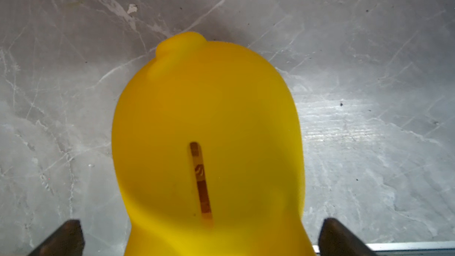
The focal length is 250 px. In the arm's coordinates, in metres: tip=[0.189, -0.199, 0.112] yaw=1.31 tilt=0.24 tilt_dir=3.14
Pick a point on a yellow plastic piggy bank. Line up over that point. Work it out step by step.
Yellow plastic piggy bank: at (206, 143)
Spot straight below the gripper: (211, 129)
Offset right in the image ≈ 0.001 m
Offset up in the image ≈ 0.031 m, ignoring height (the point only appears below the landing spot because of the viewpoint)
Image right, in the arm's axes = (cos(yaw), sin(yaw)) = (cos(1.31), sin(1.31)) = (0.258, 0.966)
Image up, in the arm's axes = (-sin(yaw), cos(yaw)) = (-0.966, 0.258)
Move = offset right × image right + offset up × image up = 0.001 × (0.258, 0.966) + 0.031 × (-0.966, 0.258) = (-0.030, 0.009) m
New position = tip + move = (0.189, -0.199) + (-0.030, 0.009) = (0.159, -0.190) m
Length of the move = √((-0.030)² + 0.009²) = 0.031 m
Lined up to begin with (within 0.02 m)? 0.031 ≥ 0.02, so no
